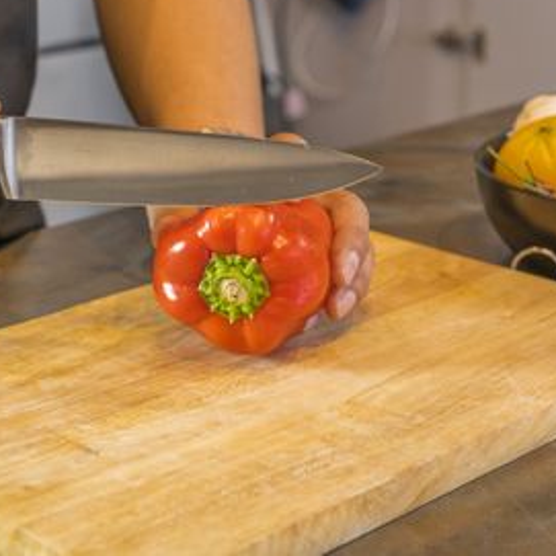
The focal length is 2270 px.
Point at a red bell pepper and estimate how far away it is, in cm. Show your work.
Location: (247, 271)
Edge pixels: (154, 292), (329, 253)
Size in pixels = sqrt((329 - 154)^2 + (292 - 253)^2) = 179 px
Actual size: about 9.4 cm
Distance from the camera = focal length * actual size / size in pixels = 2270 * 9.4 / 179 = 119.2 cm
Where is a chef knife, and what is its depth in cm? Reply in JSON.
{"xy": [159, 163], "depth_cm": 113.8}
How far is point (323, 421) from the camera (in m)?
1.09
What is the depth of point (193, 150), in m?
1.15
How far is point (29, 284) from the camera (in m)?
1.30
